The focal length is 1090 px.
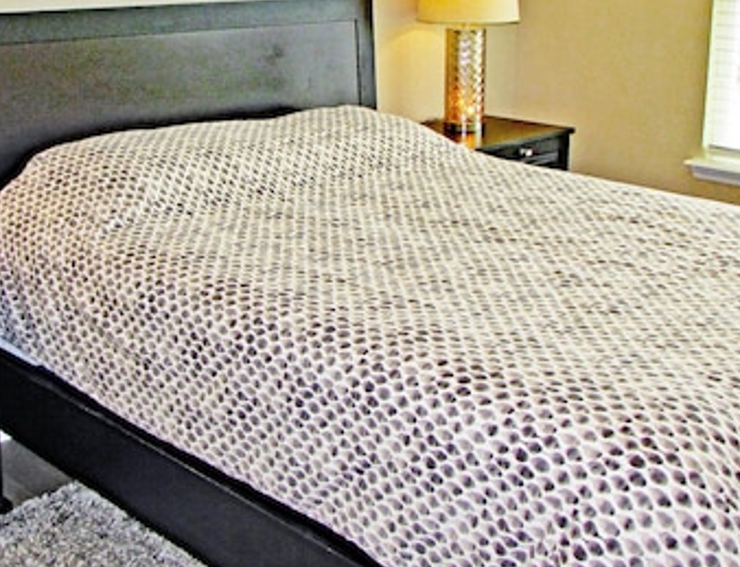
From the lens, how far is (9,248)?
9.39 feet

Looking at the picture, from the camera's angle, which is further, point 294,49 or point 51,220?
point 294,49

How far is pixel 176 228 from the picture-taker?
8.96 ft

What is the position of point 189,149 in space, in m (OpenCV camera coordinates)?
(-0.51, -0.37, 3.03)

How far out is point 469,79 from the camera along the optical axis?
13.8 ft

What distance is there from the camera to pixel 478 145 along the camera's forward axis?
13.1 ft

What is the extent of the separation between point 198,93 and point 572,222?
133cm

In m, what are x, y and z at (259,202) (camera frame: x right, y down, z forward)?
(-0.30, -0.22, 2.99)

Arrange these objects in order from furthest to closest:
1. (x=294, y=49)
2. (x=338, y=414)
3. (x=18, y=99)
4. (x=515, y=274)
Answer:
(x=294, y=49), (x=18, y=99), (x=515, y=274), (x=338, y=414)

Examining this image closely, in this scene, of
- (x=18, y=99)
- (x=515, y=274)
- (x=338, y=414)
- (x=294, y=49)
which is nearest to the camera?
(x=338, y=414)

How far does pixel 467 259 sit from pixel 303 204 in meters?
0.62

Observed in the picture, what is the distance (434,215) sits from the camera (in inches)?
116

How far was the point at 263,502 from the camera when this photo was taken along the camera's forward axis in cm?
225

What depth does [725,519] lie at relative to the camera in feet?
5.35

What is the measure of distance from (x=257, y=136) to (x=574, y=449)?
5.89 feet

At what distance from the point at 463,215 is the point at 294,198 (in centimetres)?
48

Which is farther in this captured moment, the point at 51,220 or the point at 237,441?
the point at 51,220

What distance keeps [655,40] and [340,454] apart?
9.45ft

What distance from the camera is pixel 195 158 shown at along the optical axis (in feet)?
9.84

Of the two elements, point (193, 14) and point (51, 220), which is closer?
point (51, 220)

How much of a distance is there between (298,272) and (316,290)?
0.43 ft

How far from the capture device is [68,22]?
316 centimetres

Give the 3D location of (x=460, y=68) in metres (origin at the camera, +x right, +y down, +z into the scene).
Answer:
(0.36, -0.84, 4.19)
